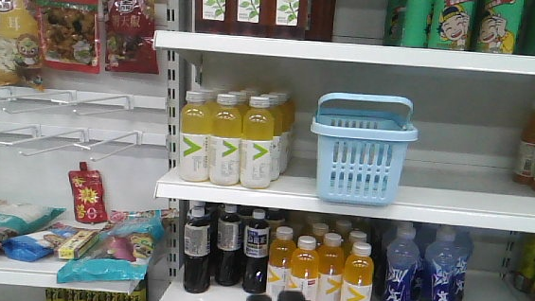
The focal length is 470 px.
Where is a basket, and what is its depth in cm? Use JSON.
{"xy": [362, 147], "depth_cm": 86.0}
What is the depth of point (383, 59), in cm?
83.9
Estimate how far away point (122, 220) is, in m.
1.322
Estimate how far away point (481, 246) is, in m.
1.305
